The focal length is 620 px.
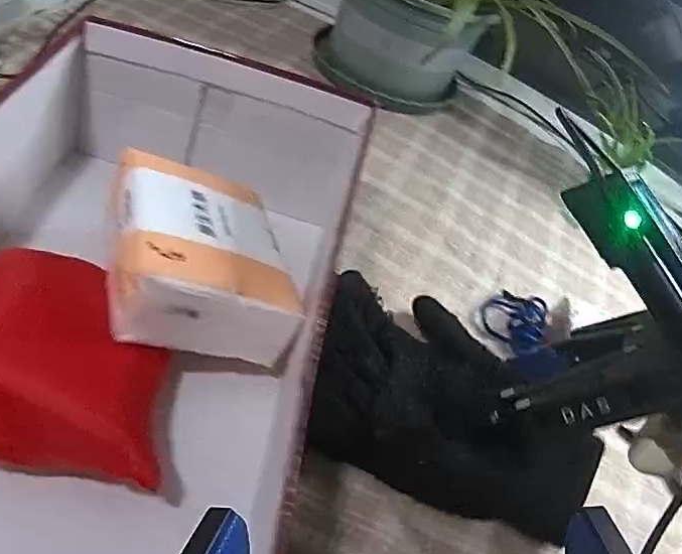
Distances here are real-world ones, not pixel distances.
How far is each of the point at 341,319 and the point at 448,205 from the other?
0.615 ft

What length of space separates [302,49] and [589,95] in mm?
279

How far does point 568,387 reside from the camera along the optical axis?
237 mm

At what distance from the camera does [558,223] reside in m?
0.527

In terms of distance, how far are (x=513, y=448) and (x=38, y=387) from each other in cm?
23.3

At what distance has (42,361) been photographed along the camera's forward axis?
0.230m

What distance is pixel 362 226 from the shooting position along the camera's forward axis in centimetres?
43.2

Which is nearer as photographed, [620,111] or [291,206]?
[291,206]

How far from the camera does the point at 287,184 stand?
39.4 cm

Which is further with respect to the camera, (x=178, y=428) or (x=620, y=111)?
(x=620, y=111)

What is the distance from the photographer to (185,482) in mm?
265

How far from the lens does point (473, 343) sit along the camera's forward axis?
0.357 metres

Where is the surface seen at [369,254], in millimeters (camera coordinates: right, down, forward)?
(19, -15, 413)

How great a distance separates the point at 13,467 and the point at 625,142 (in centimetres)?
53.6

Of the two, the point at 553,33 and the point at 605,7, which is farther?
the point at 605,7

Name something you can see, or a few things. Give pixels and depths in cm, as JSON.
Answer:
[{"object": "red cloth", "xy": [50, 373], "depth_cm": 22.9}, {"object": "orange-and-white tissue pack", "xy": [195, 261], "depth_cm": 26.3}]

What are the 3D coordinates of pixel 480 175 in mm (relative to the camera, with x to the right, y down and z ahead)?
(120, -91, 534)

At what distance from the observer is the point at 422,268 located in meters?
0.422
